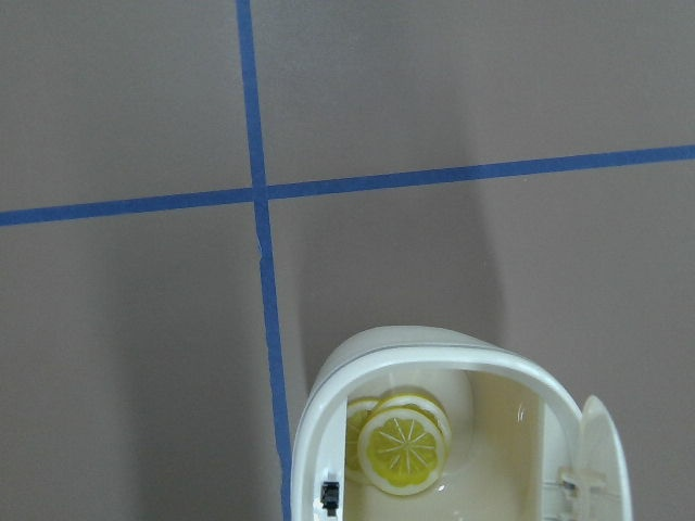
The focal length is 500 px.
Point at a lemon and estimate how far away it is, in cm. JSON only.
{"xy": [402, 450], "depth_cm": 33.3}
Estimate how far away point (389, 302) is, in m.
0.354
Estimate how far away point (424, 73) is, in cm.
35.7
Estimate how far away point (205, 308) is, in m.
0.351
